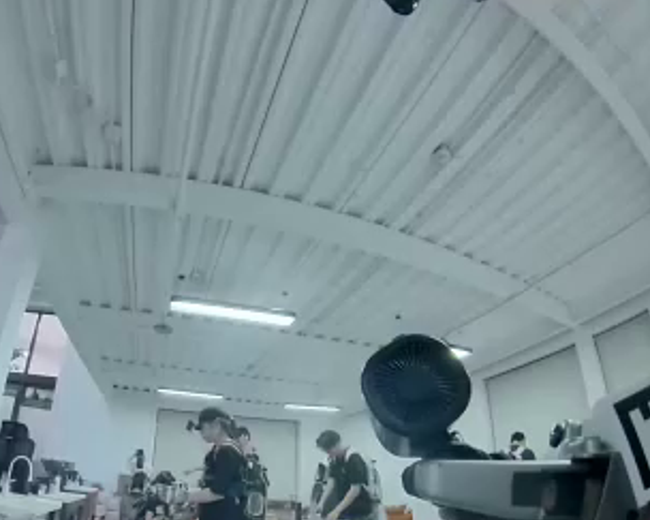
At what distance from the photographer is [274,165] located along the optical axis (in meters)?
2.059

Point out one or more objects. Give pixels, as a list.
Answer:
- dryer [415, 396]

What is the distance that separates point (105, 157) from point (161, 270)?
1210 millimetres

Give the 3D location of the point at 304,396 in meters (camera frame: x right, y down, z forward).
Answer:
(-0.210, 1.959, 4.509)

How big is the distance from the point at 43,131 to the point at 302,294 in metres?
2.512

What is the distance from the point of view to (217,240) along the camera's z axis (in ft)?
8.083

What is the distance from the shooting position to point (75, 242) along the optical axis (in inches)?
84.34

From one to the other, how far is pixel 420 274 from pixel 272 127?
1913 mm

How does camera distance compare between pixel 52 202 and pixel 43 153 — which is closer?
pixel 43 153

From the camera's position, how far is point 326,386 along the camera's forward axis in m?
4.642

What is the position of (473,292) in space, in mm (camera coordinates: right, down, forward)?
(1513, 263, 3456)

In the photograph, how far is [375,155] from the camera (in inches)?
82.56

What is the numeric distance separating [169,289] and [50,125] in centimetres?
175.6

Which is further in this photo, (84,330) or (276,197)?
(84,330)

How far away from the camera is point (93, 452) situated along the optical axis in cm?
330.1

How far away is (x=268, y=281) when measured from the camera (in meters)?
2.974

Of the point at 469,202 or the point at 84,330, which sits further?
the point at 84,330

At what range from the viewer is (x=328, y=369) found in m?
4.708
